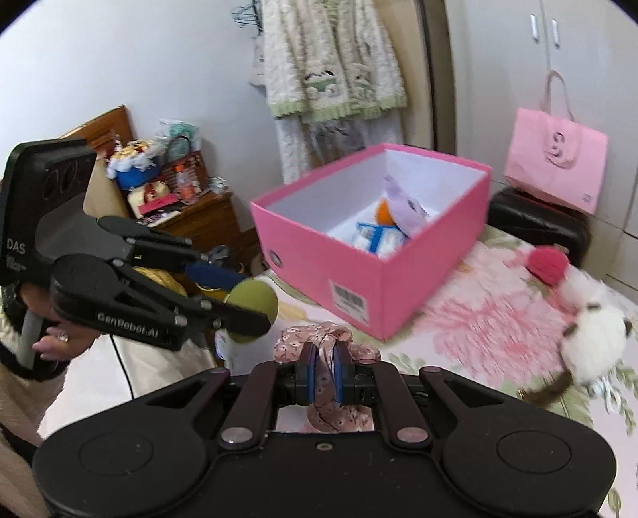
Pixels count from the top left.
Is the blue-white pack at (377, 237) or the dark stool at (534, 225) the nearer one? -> the blue-white pack
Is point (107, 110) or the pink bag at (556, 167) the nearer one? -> the pink bag at (556, 167)
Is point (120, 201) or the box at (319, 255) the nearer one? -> the box at (319, 255)
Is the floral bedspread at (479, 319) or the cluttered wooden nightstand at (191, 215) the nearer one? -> the floral bedspread
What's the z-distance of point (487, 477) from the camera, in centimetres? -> roughly 4.0 cm
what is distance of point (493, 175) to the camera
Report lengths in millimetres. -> roughly 917 mm
